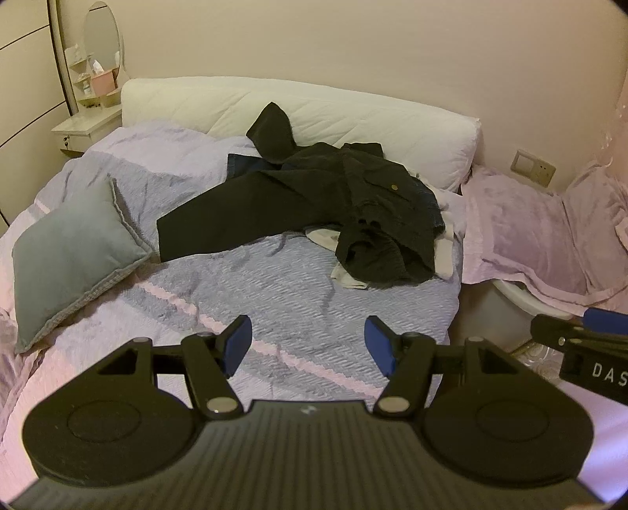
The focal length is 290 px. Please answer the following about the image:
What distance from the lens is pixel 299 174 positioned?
2.173 ft

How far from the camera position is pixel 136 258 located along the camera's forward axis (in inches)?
21.27

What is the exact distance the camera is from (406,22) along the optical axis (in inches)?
24.82

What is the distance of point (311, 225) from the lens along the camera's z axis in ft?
2.170

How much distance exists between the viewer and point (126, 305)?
541 millimetres

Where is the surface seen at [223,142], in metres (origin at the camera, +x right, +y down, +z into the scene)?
(-0.248, -0.314, 0.784)

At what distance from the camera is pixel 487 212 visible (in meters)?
0.656

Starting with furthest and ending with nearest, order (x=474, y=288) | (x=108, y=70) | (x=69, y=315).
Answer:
(x=108, y=70) > (x=474, y=288) > (x=69, y=315)

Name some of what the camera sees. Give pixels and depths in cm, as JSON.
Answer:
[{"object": "grey square pillow", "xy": [71, 254], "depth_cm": 47.9}, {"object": "long white padded headboard cushion", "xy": [314, 113], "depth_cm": 78.3}, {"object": "lilac quilted bedspread", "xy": [283, 298], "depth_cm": 57.0}]

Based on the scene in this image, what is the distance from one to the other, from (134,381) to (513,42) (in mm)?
1025

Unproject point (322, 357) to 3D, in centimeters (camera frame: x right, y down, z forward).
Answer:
(2.3, 18.3, 48.5)

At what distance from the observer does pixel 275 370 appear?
46.3 cm

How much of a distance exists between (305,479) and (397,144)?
0.814m

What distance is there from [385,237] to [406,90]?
1.813 ft

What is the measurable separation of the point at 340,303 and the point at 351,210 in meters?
0.195

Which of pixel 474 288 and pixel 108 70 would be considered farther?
pixel 108 70

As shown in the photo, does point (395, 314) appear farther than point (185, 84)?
No

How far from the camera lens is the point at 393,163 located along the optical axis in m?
0.647
